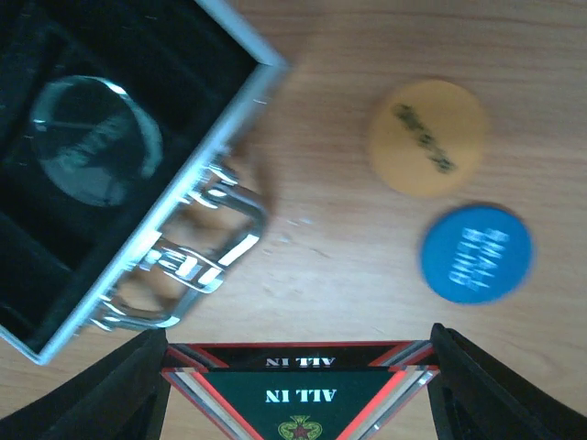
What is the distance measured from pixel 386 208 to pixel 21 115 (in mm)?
187

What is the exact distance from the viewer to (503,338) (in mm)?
181

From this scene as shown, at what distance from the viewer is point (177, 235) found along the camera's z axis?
0.639 ft

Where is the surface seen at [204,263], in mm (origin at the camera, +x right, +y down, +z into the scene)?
(-45, 22, 179)

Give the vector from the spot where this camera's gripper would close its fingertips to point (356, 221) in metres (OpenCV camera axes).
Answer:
(0.029, -0.033, 0.080)

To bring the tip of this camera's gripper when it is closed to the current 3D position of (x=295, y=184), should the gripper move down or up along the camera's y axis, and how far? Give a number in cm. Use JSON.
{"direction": "up", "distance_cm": 5.1}

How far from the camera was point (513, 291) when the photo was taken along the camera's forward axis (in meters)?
0.172

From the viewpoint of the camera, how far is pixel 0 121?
183 mm

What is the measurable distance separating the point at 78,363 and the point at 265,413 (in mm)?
214

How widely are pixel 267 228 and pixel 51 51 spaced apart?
130 millimetres

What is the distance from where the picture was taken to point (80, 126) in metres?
0.173

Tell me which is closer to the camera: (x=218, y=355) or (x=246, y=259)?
(x=218, y=355)

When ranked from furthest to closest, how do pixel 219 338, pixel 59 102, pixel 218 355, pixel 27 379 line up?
1. pixel 27 379
2. pixel 219 338
3. pixel 59 102
4. pixel 218 355

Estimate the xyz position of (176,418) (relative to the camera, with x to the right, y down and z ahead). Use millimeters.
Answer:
(-79, 134, 239)

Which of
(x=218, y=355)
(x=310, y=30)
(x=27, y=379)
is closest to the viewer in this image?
(x=218, y=355)

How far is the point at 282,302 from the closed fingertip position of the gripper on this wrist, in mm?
102

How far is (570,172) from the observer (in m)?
0.151

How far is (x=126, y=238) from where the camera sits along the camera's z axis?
0.551ft

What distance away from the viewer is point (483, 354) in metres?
0.074

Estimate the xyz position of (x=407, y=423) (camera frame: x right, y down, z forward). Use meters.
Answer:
(0.066, 0.118, 0.206)

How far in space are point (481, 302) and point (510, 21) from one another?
12.5cm

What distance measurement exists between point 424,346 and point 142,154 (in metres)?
0.141

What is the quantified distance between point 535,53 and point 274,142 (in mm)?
112

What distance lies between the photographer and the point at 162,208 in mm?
155

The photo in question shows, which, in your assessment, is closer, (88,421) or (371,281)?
(88,421)

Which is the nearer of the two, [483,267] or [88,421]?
[88,421]

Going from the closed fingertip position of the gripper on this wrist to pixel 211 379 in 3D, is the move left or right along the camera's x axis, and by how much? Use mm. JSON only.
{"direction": "left", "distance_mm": 19}
